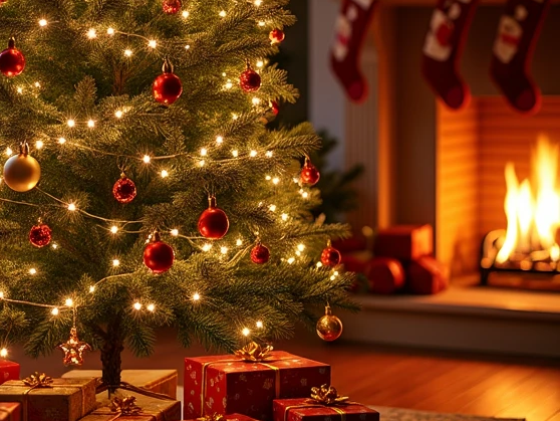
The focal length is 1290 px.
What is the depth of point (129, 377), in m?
3.377
